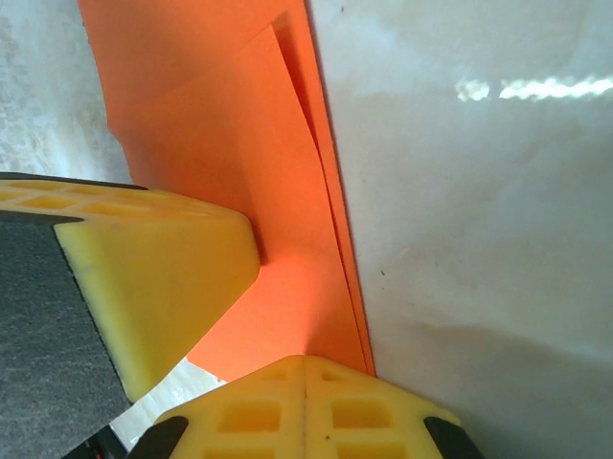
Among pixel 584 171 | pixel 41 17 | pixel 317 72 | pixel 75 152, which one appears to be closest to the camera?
pixel 584 171

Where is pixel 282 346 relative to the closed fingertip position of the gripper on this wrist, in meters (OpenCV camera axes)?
(-0.007, -0.006, 0.004)

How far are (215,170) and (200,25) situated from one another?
3.2 centimetres

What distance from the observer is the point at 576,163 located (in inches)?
1.71

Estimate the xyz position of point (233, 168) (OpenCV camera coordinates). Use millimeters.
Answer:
(-17, -15, 88)

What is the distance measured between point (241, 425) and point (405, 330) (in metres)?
0.035

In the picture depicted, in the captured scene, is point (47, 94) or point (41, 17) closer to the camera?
point (41, 17)

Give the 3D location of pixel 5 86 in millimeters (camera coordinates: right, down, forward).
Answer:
(-178, -87, 220)

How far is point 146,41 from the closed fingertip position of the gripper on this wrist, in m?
0.095

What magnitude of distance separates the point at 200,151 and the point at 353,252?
49mm

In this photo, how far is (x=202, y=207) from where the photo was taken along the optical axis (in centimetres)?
8.9

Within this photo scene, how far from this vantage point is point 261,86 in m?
0.073

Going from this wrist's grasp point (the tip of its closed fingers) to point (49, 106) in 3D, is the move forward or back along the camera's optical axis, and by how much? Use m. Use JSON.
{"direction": "forward", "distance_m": 0.080}

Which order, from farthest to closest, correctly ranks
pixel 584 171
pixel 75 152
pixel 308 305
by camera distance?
pixel 75 152 > pixel 308 305 > pixel 584 171

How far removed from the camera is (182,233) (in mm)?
69

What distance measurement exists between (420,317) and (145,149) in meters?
0.094

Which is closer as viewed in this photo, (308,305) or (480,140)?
(480,140)

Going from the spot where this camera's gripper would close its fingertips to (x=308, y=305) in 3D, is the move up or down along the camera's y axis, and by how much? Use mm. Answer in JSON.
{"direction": "up", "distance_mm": 19}

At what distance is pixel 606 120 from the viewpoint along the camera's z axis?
0.132ft

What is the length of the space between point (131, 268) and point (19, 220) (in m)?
0.016

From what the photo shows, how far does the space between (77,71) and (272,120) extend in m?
0.108

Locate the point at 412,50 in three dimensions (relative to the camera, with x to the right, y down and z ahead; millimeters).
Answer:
(15, -26, 52)

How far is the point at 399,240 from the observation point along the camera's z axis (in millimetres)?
63

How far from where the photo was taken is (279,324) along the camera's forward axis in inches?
3.74

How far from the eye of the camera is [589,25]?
39 millimetres

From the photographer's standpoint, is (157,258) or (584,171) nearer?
(584,171)

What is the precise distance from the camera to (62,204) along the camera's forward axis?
2.89 inches
